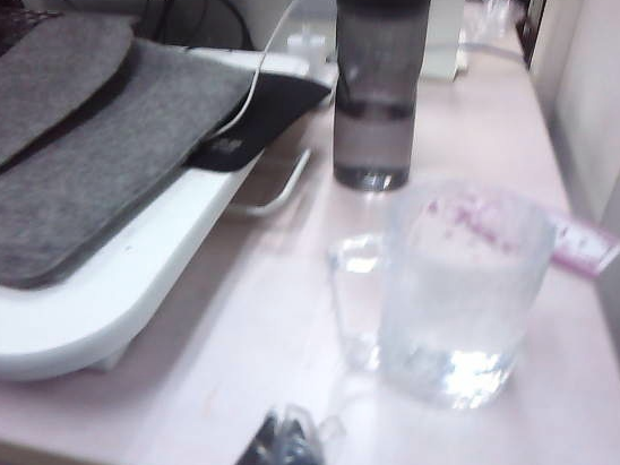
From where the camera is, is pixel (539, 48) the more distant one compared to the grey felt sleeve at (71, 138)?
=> yes
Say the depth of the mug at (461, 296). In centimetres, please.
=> 22.3 cm, roughly.
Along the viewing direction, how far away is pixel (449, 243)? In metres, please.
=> 0.273 m, roughly.
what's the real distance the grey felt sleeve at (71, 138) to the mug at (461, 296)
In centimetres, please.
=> That's roughly 29.4 cm.
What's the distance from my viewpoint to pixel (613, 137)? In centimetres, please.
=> Depth: 44.0 cm.
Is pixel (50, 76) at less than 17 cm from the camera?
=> no
